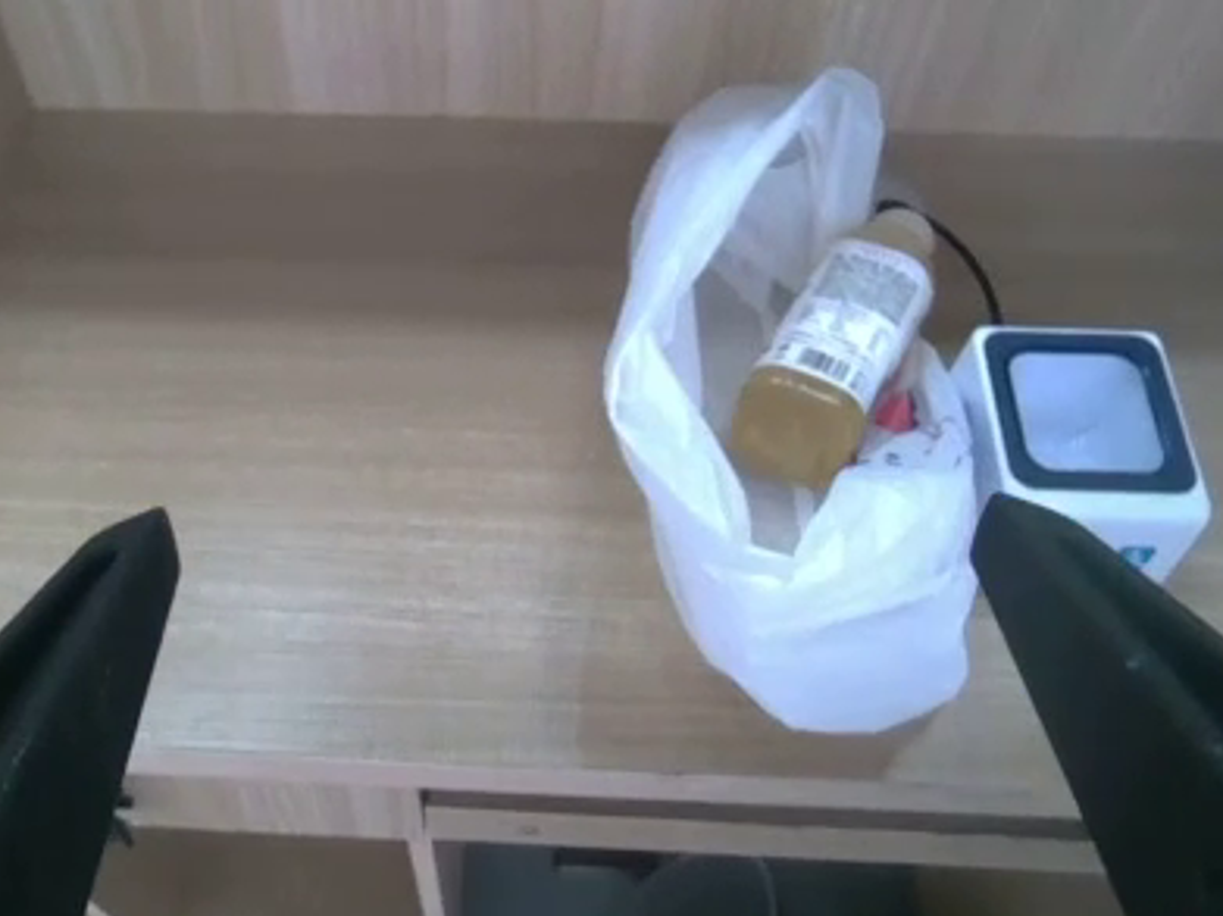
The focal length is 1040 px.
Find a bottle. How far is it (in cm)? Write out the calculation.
Position in the image: (827, 370)
Endpoints: (786, 318), (892, 371)
Apparent span = sqrt((892 - 786)^2 + (371 - 318)^2) = 119 px
Actual span ≈ 5.0 cm
Depth = focal length * actual span / apparent span = 1040 * 5.0 / 119 = 43.7 cm
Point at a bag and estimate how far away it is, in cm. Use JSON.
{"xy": [821, 595], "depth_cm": 31.5}
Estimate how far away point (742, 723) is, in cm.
40.0
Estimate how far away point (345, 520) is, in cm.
45.0
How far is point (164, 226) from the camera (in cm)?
56.1
